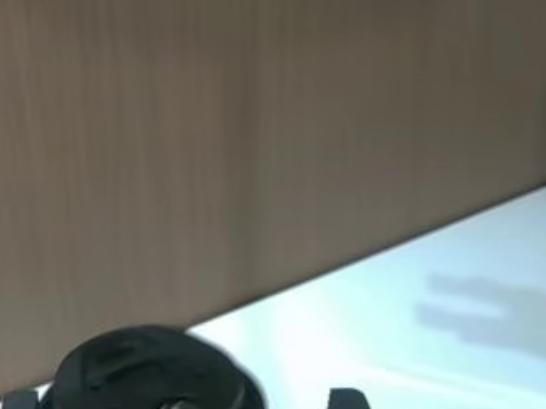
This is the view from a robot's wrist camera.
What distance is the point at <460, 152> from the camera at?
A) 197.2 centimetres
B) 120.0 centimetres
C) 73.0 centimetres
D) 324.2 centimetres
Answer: C)
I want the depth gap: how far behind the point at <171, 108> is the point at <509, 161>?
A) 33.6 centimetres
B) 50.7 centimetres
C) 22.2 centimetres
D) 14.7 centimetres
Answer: A)
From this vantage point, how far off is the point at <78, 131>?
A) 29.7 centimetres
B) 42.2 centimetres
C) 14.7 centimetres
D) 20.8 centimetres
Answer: B)
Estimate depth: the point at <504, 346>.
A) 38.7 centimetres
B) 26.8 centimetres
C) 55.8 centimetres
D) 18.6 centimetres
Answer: C)
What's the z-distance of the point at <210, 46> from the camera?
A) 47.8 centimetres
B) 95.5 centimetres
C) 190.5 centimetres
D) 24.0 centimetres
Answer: A)
